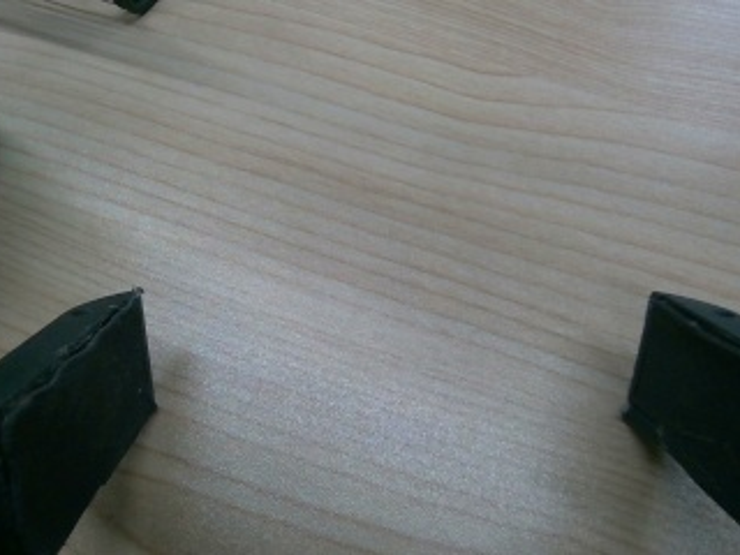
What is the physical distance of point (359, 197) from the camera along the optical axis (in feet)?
0.386

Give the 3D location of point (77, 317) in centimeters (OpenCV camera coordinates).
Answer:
(-4.3, 0.6, 7.1)

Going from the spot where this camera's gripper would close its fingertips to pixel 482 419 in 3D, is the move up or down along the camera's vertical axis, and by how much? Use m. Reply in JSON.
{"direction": "down", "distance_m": 0.020}

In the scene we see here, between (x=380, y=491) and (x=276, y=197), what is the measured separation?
0.067m

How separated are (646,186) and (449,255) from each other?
52 mm

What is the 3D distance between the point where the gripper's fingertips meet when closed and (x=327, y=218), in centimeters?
2.4

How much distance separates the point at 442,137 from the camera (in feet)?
0.417

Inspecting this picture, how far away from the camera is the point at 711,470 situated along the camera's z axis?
2.83 inches

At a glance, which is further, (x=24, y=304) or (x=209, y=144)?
(x=209, y=144)

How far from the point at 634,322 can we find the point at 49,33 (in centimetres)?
17.1

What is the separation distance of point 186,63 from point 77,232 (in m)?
0.057

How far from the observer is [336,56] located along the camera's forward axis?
0.139 metres

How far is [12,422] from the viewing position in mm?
52

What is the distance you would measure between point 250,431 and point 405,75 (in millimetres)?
100

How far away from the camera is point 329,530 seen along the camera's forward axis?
0.282ft

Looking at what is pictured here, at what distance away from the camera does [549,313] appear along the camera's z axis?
106 mm

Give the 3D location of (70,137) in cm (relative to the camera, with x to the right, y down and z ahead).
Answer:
(-7.6, -3.5, 12.3)

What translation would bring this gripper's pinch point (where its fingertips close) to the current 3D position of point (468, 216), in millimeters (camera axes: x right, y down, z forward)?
(19, -20, 4)

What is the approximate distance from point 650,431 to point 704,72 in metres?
0.105

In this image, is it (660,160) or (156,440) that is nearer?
(156,440)

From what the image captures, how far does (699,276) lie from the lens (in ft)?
0.367

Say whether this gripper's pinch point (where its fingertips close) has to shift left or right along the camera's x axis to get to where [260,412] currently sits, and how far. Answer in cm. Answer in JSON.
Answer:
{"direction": "left", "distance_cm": 2.4}

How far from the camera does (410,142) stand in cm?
12.6

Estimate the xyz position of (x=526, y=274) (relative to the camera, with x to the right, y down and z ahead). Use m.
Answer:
(0.034, -0.001, 0.110)
